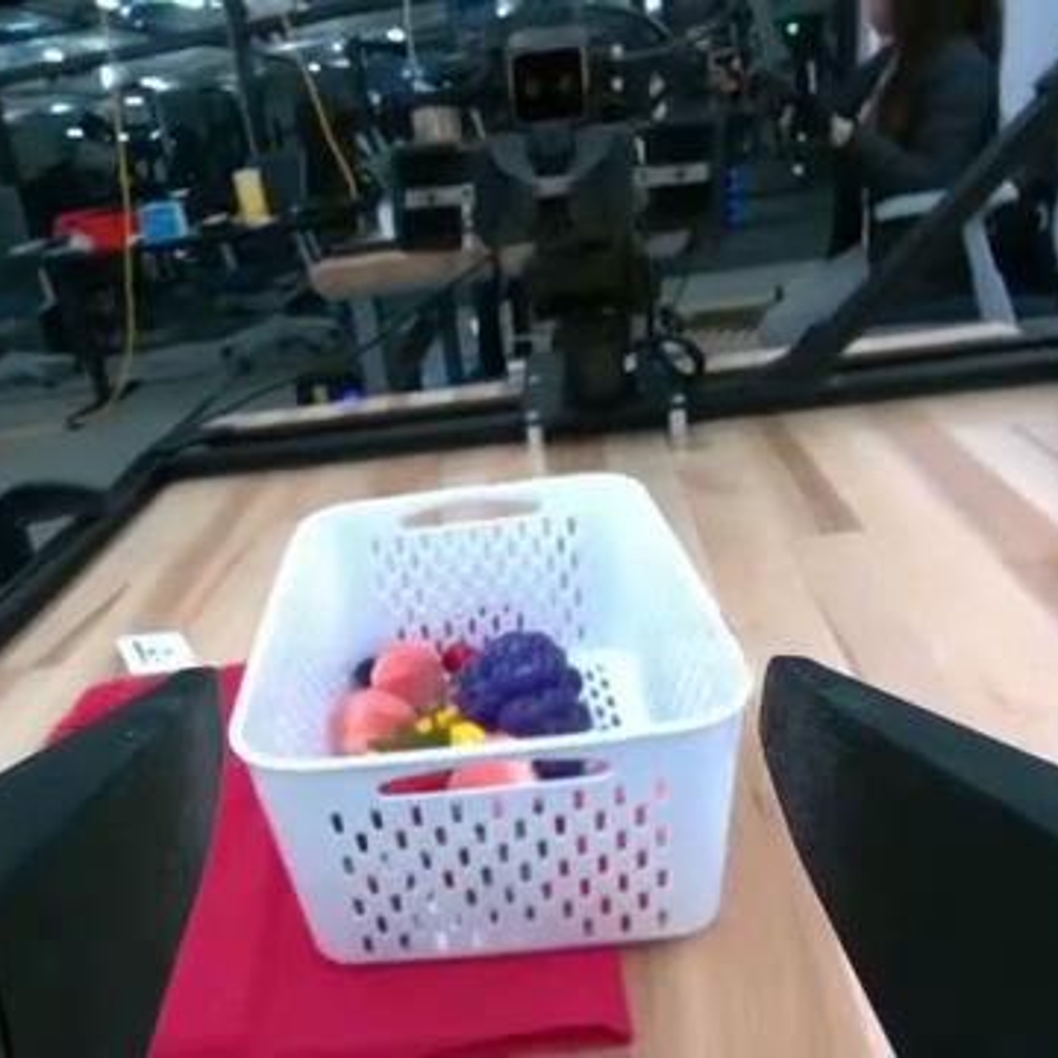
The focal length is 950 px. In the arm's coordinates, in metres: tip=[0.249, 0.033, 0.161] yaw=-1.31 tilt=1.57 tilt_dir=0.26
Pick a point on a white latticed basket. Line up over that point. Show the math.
White latticed basket: pixel (477, 862)
Spot straight below the gripper: below the image
Error right in the image ≈ -0.007 m
Error up in the image ≈ 0.135 m
Image right, in the arm's axes = (cos(yaw), sin(yaw)) = (cos(-1.31), sin(-1.31)) = (0.258, -0.966)
Image up, in the arm's axes = (-sin(yaw), cos(yaw)) = (0.966, 0.258)
Move = error right × image right + error up × image up = -0.007 × (0.258, -0.966) + 0.135 × (0.966, 0.258) = (0.129, 0.042) m
Target = tip + move = (0.249, 0.033) + (0.129, 0.042) = (0.378, 0.075) m
Length of the move = √(0.129² + 0.042²) = 0.136 m
Lined up before moving (within 0.02 m)? 0.136 ≥ 0.02, so no
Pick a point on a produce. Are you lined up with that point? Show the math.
Produce: pixel (462, 700)
Spot straight below the gripper: below the image
Error right in the image ≈ -0.005 m
Error up in the image ≈ 0.239 m
Image right, in the arm's axes = (cos(yaw), sin(yaw)) = (cos(-1.31), sin(-1.31)) = (0.258, -0.966)
Image up, in the arm's axes = (-sin(yaw), cos(yaw)) = (0.966, 0.258)
Move = error right × image right + error up × image up = -0.005 × (0.258, -0.966) + 0.239 × (0.966, 0.258) = (0.230, 0.066) m
Target = tip + move = (0.249, 0.033) + (0.230, 0.066) = (0.479, 0.099) m
Length of the move = √(0.230² + 0.066²) = 0.239 m
Lined up (within 0.02 m)? 0.239 ≥ 0.02, so no
